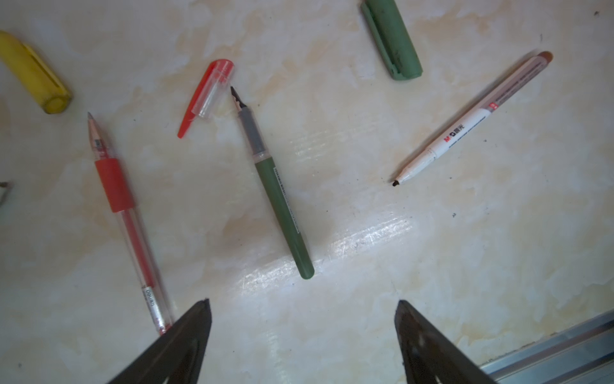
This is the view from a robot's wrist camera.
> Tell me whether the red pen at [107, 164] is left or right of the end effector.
left
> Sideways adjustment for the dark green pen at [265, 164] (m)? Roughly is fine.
left by 0.02 m
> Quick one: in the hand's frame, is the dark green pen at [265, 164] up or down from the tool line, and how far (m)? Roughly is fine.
up by 0.04 m
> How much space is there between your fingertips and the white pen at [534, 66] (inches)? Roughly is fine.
about 8 in
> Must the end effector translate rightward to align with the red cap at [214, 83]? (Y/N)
N
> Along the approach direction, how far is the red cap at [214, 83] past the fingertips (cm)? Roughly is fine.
about 8 cm
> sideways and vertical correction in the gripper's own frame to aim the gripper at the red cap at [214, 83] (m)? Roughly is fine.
left by 0.05 m and up by 0.08 m
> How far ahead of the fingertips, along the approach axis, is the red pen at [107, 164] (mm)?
about 55 mm
